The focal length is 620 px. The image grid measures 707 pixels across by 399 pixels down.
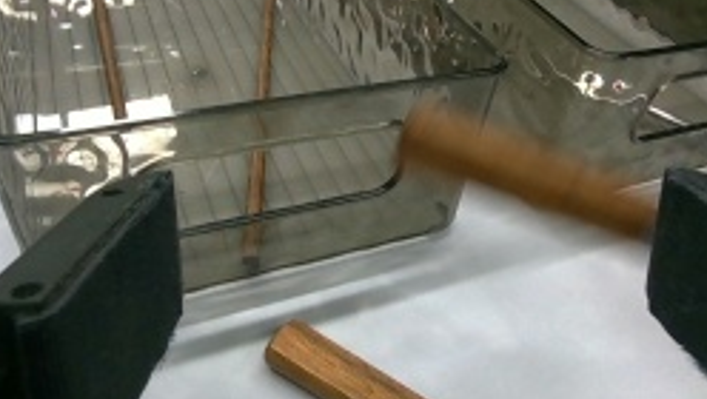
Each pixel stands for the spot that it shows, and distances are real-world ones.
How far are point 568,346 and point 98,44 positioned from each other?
264mm

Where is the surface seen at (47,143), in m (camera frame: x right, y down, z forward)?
(-0.075, -0.014, 0.151)

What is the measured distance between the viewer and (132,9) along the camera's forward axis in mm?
345

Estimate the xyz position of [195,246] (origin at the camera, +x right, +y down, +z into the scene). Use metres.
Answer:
(-0.049, 0.014, 0.196)

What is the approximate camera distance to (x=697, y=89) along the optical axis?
336 mm

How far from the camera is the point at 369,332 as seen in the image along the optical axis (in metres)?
0.210

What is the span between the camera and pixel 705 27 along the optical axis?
1.080 feet

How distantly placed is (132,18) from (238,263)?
7.69 inches

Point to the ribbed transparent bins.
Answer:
(192, 32)

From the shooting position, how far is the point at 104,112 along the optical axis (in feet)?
0.908

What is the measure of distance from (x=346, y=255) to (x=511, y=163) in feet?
0.315

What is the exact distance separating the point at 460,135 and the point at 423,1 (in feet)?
0.340

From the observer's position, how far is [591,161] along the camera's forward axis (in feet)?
0.820

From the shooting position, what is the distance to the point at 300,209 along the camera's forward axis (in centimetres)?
20.4

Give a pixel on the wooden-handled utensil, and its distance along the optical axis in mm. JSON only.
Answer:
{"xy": [525, 175], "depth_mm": 151}

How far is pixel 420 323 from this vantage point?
0.704ft

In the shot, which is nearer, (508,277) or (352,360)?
(352,360)

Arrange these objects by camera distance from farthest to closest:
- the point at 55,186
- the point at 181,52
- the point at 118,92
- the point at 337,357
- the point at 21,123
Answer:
the point at 181,52 > the point at 118,92 > the point at 21,123 > the point at 337,357 > the point at 55,186

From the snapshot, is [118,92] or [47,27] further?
[47,27]
